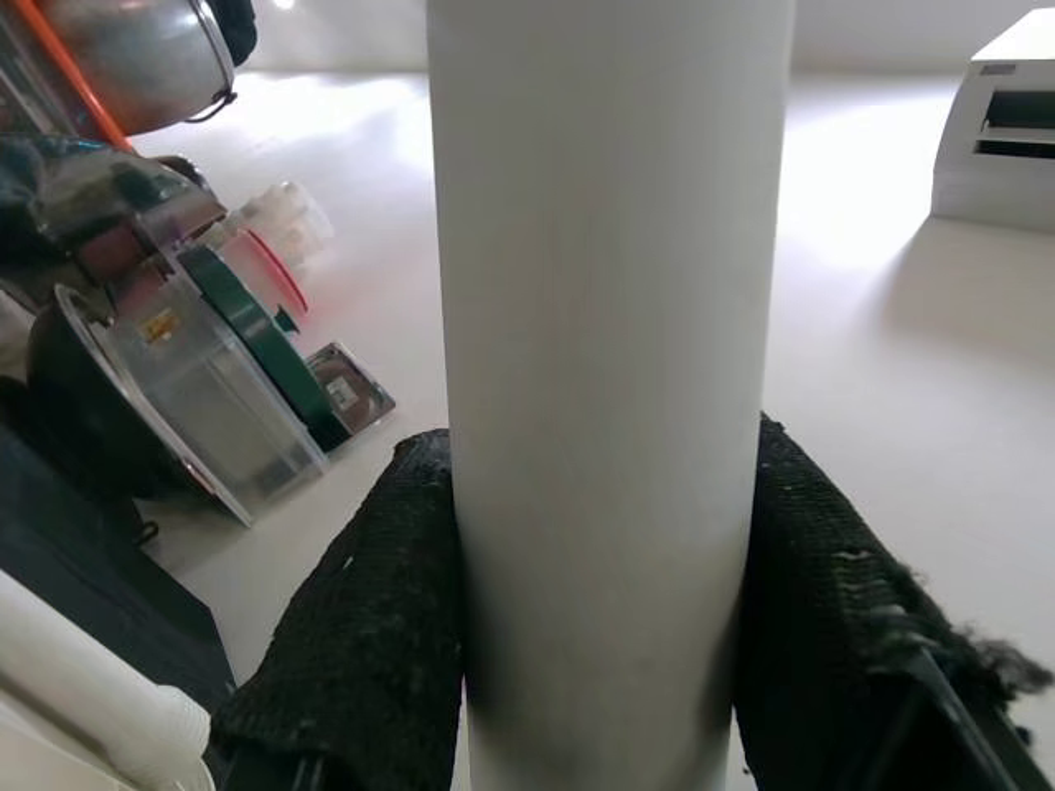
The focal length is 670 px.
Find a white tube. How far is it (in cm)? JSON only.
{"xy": [605, 127], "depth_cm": 5.5}
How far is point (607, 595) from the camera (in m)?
0.064
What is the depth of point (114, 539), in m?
0.728
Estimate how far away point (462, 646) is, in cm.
7.6
